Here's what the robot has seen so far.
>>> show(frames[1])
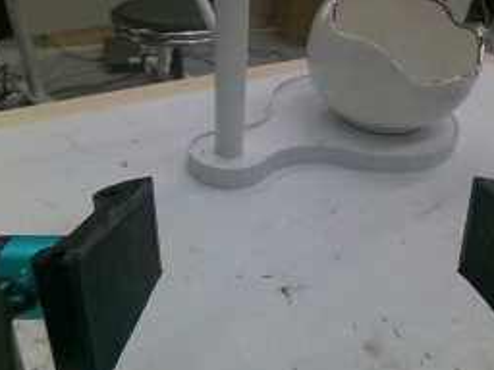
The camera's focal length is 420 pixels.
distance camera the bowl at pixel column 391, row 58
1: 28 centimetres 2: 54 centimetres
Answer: 1
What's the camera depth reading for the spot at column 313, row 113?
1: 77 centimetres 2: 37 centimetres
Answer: 2
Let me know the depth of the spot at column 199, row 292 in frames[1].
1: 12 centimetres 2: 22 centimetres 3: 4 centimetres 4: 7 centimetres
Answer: 2
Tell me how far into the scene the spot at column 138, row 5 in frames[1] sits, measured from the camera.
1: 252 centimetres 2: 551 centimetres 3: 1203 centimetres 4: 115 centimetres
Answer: 4
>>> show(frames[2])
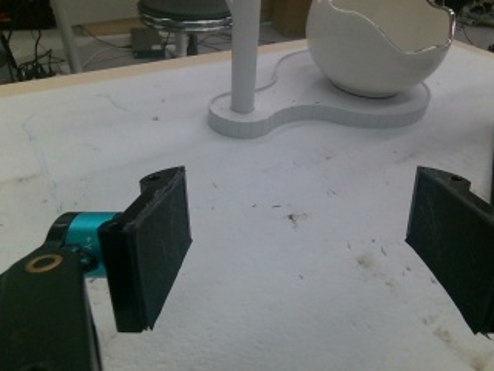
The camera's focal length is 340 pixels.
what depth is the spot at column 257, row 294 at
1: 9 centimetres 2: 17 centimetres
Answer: 2
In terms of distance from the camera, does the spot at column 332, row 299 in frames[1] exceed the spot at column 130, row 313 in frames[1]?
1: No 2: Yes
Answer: 2
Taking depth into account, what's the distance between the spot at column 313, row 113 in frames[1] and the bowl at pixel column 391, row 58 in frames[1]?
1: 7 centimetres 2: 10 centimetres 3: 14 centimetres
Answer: 2
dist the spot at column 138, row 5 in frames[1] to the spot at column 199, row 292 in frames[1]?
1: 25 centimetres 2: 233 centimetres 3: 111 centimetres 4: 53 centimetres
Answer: 3
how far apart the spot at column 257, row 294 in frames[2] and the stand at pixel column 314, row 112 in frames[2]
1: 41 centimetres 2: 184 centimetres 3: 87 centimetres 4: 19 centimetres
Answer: 4
